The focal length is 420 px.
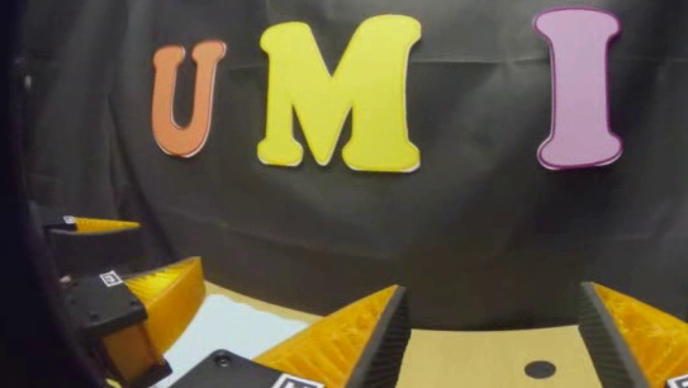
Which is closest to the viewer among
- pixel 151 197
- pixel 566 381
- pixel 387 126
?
pixel 566 381

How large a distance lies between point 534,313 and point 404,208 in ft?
1.188

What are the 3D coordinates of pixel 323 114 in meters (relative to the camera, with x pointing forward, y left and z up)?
(0.810, 0.044, 0.174)

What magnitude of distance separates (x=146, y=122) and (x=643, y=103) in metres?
1.180

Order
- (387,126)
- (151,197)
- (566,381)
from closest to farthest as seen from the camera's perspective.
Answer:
1. (566,381)
2. (387,126)
3. (151,197)

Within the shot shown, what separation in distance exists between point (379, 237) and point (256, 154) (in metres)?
0.325

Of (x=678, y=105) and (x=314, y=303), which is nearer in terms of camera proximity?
(x=678, y=105)

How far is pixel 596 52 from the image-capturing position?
1.967 ft

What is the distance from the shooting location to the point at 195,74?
36.69 inches

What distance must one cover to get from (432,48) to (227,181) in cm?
55.5

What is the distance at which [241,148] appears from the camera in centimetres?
89.5

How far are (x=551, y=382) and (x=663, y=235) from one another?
39.6cm

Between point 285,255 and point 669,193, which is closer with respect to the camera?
point 669,193

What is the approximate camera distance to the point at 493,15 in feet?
2.169

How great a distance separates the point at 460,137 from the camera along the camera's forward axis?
723mm

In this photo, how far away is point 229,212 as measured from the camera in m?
0.945

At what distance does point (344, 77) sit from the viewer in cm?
78.4

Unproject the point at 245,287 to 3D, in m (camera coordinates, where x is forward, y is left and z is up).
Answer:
(0.984, 0.256, -0.257)

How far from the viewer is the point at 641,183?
63.1cm

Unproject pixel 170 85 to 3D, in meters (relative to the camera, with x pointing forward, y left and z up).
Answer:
(0.966, 0.463, 0.280)

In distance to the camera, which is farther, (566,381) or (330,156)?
(330,156)

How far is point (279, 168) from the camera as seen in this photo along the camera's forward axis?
865mm

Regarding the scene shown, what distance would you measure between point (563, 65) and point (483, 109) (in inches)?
6.83
